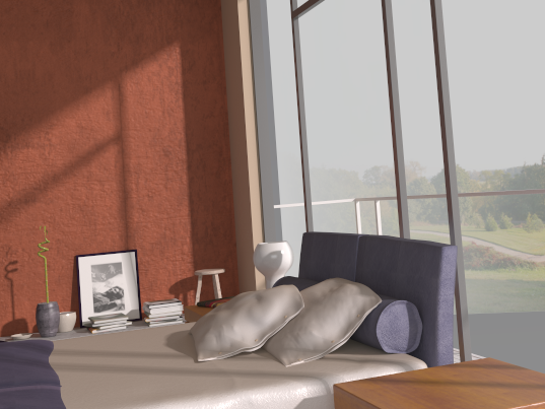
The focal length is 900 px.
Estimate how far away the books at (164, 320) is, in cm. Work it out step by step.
Edge pixels: (145, 322), (184, 319)
Actual span: about 29.5 cm
Apparent span = sqrt((184 - 145)^2 + (322 - 319)^2) = 39 px
Depth = focal length * actual span / apparent span = 900 * 29.5 / 39 = 680.8 cm
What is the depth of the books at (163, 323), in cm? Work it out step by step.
Edge pixels: (147, 324), (185, 321)
Actual span: about 28.5 cm
Apparent span = sqrt((185 - 147)^2 + (324 - 321)^2) = 38 px
Depth = focal length * actual span / apparent span = 900 * 28.5 / 38 = 675.0 cm
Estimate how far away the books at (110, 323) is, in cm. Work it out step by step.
Edge pixels: (92, 325), (128, 322)
Actual span: about 27.4 cm
Apparent span = sqrt((128 - 92)^2 + (325 - 322)^2) = 36 px
Depth = focal length * actual span / apparent span = 900 * 27.4 / 36 = 685.0 cm
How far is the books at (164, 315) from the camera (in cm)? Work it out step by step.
Edge pixels: (146, 317), (183, 314)
Actual span: about 28.1 cm
Apparent span = sqrt((183 - 146)^2 + (317 - 314)^2) = 37 px
Depth = focal length * actual span / apparent span = 900 * 28.1 / 37 = 683.5 cm
